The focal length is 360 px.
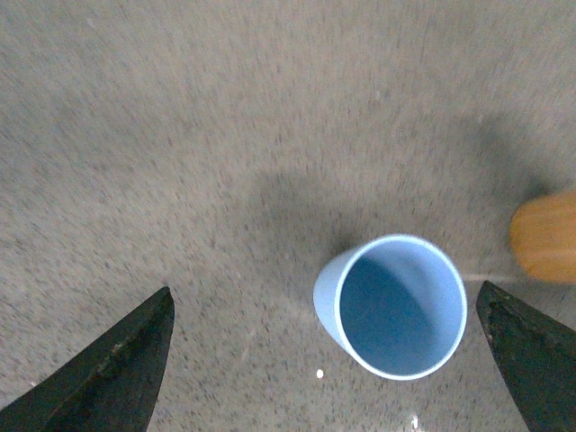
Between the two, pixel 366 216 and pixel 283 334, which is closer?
pixel 283 334

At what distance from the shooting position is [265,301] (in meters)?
0.278

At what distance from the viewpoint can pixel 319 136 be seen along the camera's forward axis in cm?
31.7

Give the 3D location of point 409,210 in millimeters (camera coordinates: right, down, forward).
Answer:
(106, -10, 313)

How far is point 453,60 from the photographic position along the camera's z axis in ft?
1.172

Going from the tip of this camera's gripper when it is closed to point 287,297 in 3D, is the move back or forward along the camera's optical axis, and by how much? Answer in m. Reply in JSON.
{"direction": "forward", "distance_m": 0.180}

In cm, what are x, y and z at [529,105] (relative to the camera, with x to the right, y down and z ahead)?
(24.3, -11.6, 35.8)

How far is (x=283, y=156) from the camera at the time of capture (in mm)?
307

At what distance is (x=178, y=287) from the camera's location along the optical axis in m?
0.271

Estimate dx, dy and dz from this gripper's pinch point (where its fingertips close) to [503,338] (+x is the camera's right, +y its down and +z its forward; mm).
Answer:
(45, 8, -13)

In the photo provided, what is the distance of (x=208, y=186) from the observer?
0.957 feet

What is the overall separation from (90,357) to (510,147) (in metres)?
0.386

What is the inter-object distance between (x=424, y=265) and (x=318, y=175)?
0.132 m

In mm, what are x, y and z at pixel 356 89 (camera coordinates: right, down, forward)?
(64, -123, 334)

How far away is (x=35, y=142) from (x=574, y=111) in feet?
1.645

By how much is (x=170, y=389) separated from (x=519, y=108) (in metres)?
0.405

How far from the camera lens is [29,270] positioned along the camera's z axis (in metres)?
0.258

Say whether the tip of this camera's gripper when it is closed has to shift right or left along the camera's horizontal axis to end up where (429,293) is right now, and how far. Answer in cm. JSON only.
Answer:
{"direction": "right", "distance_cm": 7.4}

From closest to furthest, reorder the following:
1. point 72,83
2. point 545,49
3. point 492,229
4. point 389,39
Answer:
point 72,83, point 492,229, point 389,39, point 545,49

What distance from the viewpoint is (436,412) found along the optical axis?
0.279m

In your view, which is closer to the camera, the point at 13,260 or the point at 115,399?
the point at 115,399

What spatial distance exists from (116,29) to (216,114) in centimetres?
11.7

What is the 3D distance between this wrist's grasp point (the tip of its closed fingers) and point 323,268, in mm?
182

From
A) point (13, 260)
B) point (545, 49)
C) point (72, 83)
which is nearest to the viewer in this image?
point (13, 260)

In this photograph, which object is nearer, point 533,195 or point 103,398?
point 103,398

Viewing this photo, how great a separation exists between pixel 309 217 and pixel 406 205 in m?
0.088

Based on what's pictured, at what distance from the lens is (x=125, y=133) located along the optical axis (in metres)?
0.291
